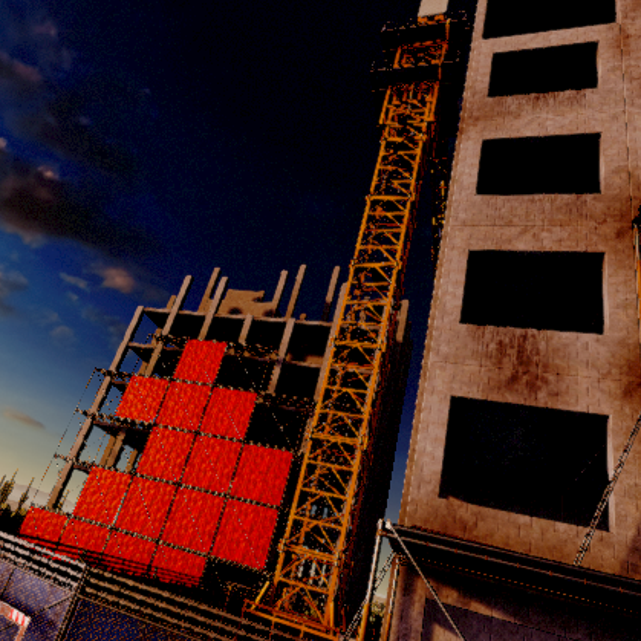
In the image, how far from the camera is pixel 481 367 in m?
10.9

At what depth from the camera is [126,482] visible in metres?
35.1

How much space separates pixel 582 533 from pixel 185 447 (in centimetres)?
3118

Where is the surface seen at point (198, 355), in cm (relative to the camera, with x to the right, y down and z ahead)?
(-1036, 306, 4004)

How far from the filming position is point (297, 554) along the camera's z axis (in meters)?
21.8

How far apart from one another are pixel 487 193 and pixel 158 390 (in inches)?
1208

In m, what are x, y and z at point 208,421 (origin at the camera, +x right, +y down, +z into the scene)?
(-8.66, 7.83, 36.48)

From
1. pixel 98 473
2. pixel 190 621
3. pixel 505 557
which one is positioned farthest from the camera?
pixel 98 473

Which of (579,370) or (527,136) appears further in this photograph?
(527,136)

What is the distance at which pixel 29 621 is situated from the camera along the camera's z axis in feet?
21.3

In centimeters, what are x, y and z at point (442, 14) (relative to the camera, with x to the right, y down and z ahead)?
(817, -2084, 3574)

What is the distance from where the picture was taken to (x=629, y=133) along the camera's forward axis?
44.6 ft

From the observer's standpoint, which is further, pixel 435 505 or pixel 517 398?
pixel 517 398

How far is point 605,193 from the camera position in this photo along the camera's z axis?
12748 millimetres

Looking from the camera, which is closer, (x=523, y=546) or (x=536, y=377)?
(x=523, y=546)

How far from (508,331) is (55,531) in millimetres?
36495

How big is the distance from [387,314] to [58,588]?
20.3 meters

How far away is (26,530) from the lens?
34.6 meters

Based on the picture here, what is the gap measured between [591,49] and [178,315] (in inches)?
1493

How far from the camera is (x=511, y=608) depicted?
8.43 meters

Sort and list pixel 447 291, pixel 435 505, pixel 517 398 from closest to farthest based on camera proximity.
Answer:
pixel 435 505 < pixel 517 398 < pixel 447 291

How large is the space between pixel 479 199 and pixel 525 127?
286 cm

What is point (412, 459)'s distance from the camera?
405 inches
